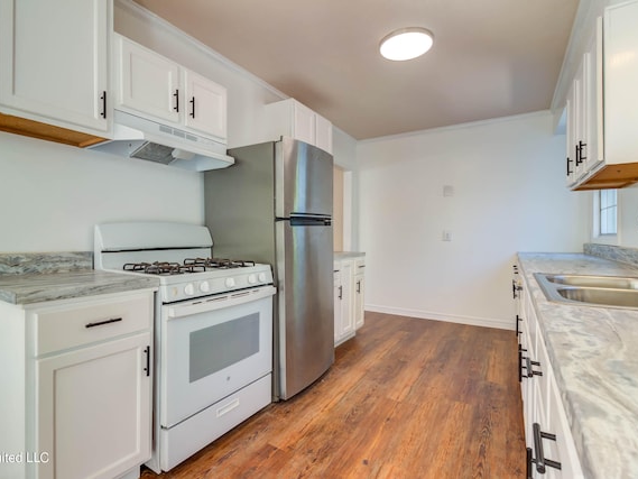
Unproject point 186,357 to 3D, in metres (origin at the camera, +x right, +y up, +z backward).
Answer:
(-0.63, -0.56, -1.53)

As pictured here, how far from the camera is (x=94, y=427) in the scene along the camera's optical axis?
48.8 inches

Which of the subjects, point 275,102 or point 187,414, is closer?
point 187,414

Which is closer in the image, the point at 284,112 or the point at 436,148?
the point at 284,112

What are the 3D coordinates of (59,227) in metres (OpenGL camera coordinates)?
(-1.31, 0.06, -1.61)

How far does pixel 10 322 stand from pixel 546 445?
171 centimetres

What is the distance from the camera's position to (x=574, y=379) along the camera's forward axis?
1.84 feet

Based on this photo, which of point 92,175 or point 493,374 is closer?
point 92,175

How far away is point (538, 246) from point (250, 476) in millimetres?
3604

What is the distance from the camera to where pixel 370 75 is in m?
2.72

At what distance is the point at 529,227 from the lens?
3648 millimetres

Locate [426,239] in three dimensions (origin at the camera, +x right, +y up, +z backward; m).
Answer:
(1.39, 0.00, -4.22)

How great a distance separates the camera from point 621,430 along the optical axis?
419mm

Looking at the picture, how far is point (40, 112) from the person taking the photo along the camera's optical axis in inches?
50.3

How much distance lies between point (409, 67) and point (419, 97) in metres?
0.62

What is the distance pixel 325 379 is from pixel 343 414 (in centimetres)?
48

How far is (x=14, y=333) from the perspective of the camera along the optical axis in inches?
43.4

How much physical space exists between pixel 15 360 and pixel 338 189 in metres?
4.08

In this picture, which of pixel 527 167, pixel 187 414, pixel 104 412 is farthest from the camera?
pixel 527 167

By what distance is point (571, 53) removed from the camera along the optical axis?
2344mm

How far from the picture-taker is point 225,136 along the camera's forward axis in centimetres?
214

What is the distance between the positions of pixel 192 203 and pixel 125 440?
1.46 metres

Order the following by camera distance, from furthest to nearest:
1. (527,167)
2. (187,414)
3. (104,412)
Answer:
(527,167) > (187,414) > (104,412)
